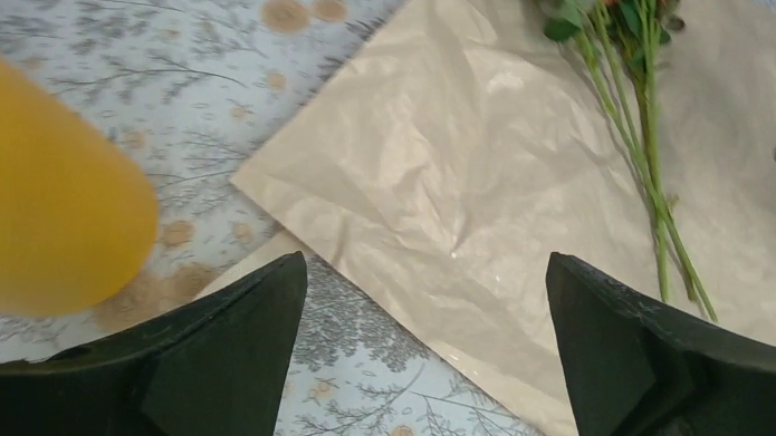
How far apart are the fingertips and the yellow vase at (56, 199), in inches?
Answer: 7.7 inches.
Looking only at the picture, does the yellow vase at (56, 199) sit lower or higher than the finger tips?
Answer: Higher.
